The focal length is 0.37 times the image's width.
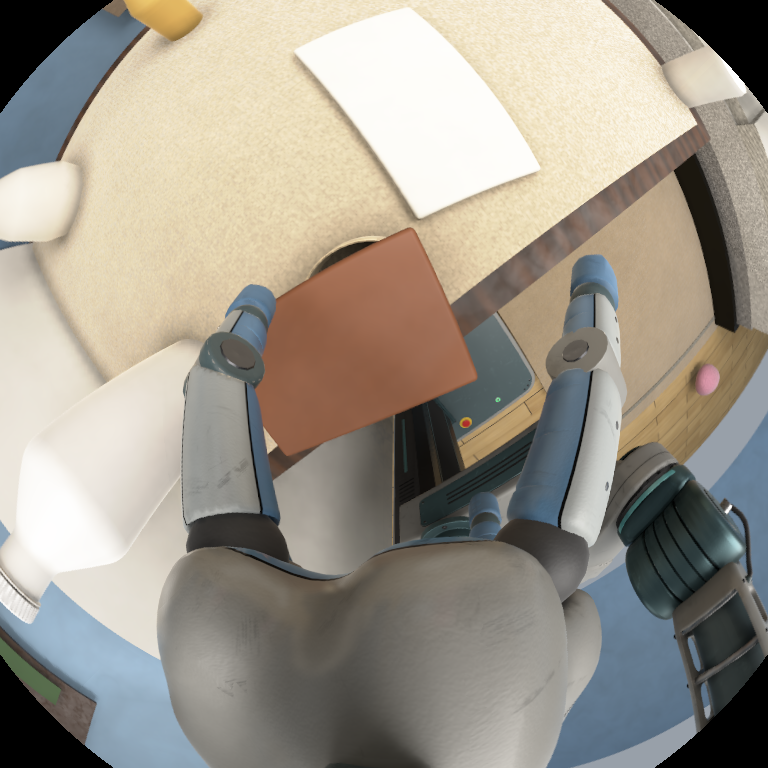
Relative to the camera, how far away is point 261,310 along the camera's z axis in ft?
0.357

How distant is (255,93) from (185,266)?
0.210 meters

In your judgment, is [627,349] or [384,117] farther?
[627,349]

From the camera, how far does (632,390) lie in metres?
1.228

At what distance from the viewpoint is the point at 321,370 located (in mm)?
203

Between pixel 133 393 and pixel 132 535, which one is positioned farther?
pixel 133 393

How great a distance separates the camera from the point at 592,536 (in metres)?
0.041

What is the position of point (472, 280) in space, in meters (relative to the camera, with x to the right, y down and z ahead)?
(0.084, -0.098, 0.248)

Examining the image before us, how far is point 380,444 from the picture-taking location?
39.71 inches

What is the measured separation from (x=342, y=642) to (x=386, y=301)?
0.588 feet

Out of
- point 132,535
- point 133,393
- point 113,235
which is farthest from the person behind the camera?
point 113,235

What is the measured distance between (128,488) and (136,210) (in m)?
0.323

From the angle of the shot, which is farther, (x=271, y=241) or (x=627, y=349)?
(x=627, y=349)

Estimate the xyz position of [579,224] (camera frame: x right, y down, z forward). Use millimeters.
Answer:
(214, -174, 223)

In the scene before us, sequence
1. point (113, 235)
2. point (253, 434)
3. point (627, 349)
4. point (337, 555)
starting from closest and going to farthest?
point (253, 434), point (113, 235), point (337, 555), point (627, 349)

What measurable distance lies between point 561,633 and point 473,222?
27.9 cm

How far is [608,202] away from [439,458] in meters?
0.605

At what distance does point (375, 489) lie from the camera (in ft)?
2.613

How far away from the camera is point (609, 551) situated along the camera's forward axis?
0.251 m

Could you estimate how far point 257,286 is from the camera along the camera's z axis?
0.391 feet

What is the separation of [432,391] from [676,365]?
2.094 meters

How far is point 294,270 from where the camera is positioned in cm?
24.8

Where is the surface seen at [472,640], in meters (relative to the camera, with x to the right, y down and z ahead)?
(0.009, 0.026, 0.019)
